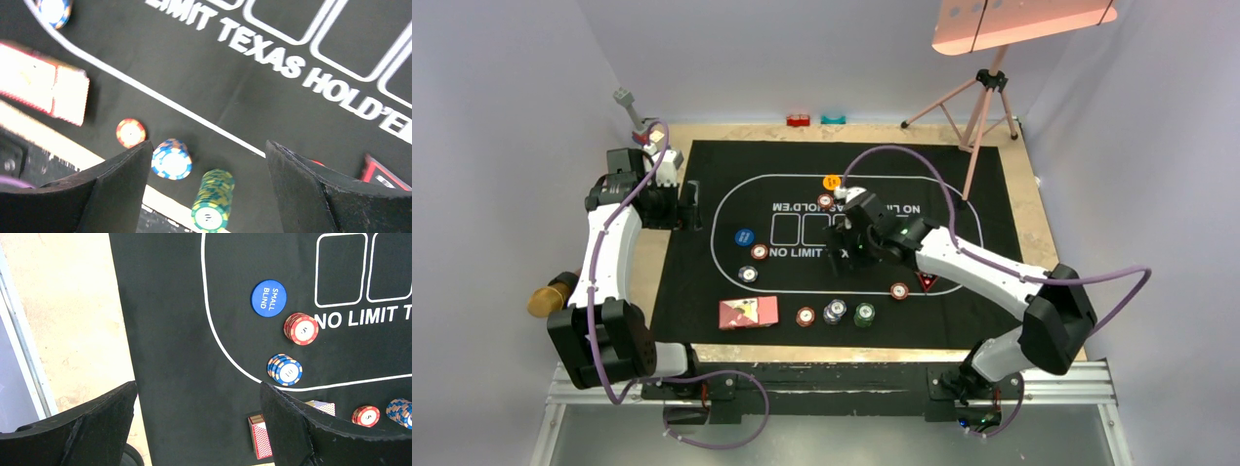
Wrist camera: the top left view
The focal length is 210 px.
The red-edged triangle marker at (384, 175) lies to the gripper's right.
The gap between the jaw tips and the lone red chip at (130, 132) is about 16.3 centimetres.
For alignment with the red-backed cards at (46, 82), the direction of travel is left.
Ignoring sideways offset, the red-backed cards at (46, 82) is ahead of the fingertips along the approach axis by 13.3 centimetres.
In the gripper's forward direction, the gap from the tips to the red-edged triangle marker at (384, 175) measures 3.2 centimetres.
